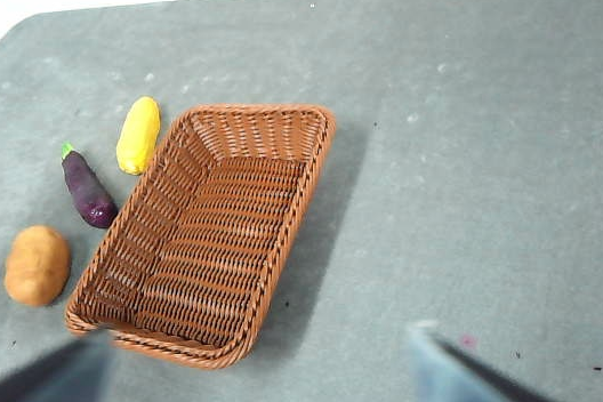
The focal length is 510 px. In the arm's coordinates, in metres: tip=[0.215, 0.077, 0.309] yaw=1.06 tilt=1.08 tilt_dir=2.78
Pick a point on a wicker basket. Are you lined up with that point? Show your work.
Wicker basket: at (179, 279)
Going straight down, the gripper lands: below the image
Gap right in the image: about -0.175 m
Gap up in the image: about 0.243 m
Image right, in the arm's axes = (cos(yaw), sin(yaw)) = (cos(1.06), sin(1.06)) = (0.489, 0.872)
Image up, in the arm's axes = (-sin(yaw), cos(yaw)) = (-0.872, 0.489)
Move = gap right * image right + gap up * image up = -0.175 * (0.489, 0.872) + 0.243 * (-0.872, 0.489) = (-0.297, -0.034) m
New position = tip + move = (0.215, 0.077) + (-0.297, -0.034) = (-0.082, 0.043) m
Distance to move = sqrt((-0.297)^2 + (-0.034)^2) = 0.299 m
Lined up (within 0.02 m)? 0.299 >= 0.02, so no
